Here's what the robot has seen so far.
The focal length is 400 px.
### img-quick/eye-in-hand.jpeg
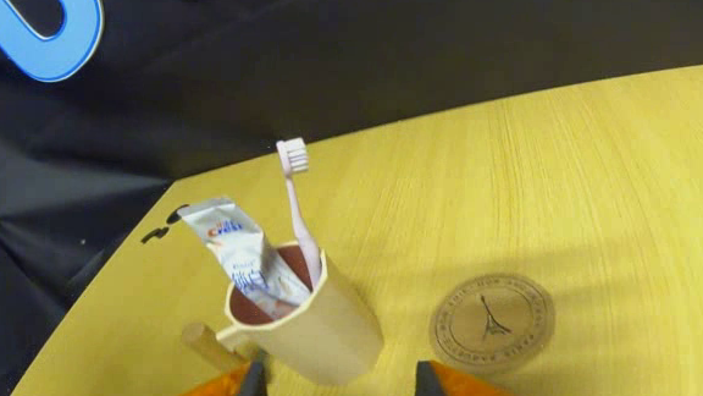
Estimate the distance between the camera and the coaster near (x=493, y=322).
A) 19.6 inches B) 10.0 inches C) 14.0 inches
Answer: B
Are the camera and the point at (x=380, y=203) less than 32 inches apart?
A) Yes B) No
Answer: A
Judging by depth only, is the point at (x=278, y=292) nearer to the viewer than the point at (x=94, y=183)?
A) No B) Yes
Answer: B
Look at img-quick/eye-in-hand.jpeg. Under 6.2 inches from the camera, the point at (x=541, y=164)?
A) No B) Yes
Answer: A
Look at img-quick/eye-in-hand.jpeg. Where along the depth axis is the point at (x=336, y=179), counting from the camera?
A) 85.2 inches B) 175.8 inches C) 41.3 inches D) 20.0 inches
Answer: D
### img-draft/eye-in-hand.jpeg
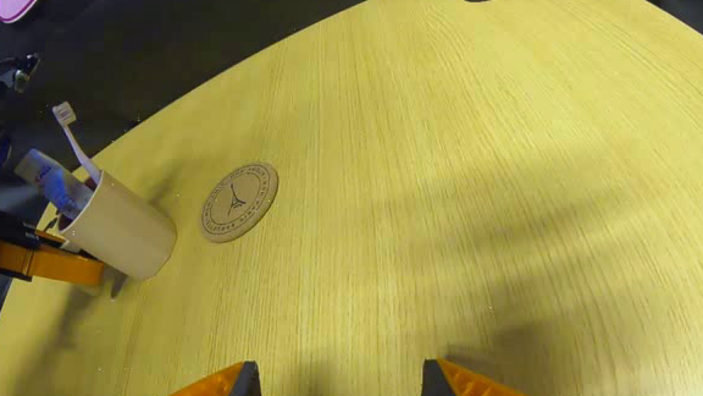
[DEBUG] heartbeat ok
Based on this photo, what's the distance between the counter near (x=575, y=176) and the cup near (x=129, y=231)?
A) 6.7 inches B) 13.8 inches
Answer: B
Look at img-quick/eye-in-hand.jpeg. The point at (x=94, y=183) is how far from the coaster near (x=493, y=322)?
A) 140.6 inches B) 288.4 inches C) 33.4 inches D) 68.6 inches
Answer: C
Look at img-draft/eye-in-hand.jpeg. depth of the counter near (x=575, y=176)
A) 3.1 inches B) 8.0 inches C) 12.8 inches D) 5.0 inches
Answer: B
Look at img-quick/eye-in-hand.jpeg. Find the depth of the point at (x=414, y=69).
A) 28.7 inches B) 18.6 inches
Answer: B
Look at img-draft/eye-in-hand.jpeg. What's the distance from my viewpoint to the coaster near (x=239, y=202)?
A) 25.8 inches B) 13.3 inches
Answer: B
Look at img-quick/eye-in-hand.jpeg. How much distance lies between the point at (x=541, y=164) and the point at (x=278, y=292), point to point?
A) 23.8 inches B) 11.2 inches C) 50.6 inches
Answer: B
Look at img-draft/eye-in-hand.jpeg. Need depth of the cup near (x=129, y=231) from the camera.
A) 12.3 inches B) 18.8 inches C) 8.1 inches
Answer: A
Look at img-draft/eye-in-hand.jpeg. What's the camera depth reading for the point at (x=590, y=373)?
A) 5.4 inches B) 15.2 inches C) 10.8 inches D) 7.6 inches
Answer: A
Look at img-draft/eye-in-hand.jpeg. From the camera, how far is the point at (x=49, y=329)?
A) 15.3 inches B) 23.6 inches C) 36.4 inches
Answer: A
